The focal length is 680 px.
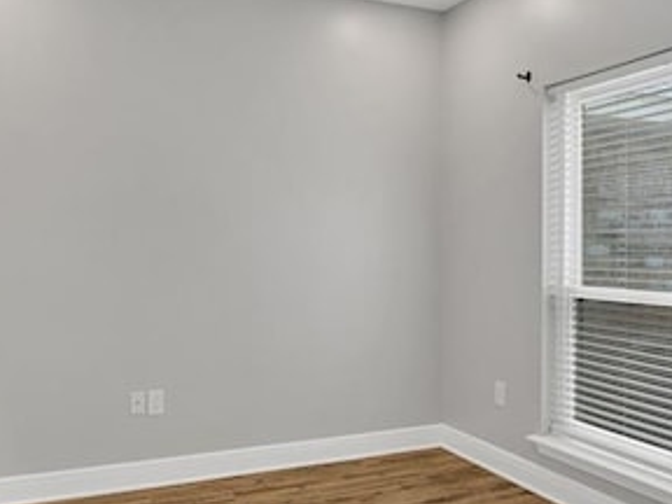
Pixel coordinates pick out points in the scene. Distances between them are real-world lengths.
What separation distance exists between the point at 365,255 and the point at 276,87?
1170 mm

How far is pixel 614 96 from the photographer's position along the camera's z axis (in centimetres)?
335

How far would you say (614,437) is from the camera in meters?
3.32

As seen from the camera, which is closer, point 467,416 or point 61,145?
point 61,145

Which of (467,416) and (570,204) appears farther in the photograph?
(467,416)

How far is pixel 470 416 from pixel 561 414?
0.75 m

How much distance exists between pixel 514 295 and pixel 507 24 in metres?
1.56

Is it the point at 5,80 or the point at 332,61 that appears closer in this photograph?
the point at 5,80

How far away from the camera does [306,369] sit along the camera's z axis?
416 centimetres

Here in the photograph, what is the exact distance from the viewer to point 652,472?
303 centimetres

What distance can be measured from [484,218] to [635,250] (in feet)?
3.49

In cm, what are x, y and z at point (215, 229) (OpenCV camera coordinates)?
(-69, -12, 393)

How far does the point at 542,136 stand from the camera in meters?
3.67

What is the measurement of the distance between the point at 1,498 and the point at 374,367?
2196 mm

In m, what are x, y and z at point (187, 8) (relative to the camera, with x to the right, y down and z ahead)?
(-0.83, -1.37, 3.87)

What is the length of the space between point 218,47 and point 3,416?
2.30m

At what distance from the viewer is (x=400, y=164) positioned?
4458mm

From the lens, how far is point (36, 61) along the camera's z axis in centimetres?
356

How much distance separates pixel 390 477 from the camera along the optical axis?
12.8 ft

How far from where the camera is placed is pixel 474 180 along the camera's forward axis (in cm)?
422

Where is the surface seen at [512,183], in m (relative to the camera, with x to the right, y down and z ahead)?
(1.01, -0.39, 3.90)
